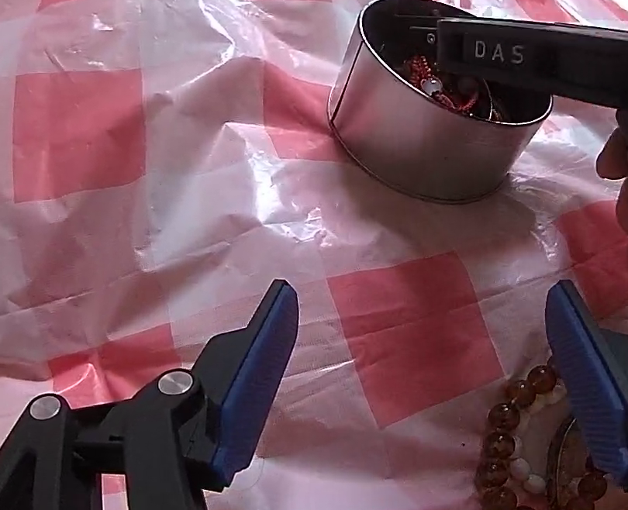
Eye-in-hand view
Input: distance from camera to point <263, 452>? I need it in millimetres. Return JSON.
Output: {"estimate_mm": 146}
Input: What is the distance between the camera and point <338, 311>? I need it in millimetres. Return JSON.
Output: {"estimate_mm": 164}
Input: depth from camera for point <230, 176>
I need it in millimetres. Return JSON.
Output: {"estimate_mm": 177}
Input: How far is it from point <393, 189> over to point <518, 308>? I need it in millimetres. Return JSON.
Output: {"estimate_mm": 73}
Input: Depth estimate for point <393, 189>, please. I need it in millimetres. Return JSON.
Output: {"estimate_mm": 201}
